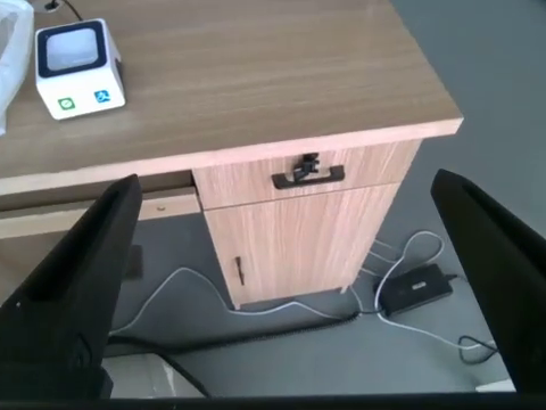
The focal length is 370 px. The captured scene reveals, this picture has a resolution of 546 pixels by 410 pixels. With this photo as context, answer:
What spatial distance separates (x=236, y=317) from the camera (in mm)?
1080

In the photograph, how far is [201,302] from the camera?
3.579 feet

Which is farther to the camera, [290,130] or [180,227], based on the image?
[180,227]

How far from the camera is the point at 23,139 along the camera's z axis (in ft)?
1.494

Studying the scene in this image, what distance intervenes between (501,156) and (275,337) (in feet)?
3.791

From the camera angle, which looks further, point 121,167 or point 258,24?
point 258,24

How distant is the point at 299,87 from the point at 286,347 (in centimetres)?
78.9

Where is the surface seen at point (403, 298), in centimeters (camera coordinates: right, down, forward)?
(38.8, 28.0, 112.4)

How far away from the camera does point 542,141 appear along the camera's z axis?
1548 mm

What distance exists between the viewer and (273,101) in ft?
1.626

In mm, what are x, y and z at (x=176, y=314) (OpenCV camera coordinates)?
(-282, 320, 1068)

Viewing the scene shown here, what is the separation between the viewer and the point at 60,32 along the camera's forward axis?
0.471m

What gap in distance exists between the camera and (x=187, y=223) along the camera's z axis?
1.209m

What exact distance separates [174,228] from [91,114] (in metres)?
0.744

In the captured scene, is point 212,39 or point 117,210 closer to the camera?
point 117,210

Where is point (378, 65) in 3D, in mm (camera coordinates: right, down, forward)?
(151, -202, 540)

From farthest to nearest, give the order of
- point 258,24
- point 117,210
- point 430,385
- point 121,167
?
point 430,385 > point 258,24 > point 121,167 > point 117,210

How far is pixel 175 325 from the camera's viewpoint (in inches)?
41.48

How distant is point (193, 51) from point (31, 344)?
55.8 centimetres

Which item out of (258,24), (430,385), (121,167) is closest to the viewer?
(121,167)

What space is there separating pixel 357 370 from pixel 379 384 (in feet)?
0.210

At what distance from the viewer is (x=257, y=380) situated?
100.9cm
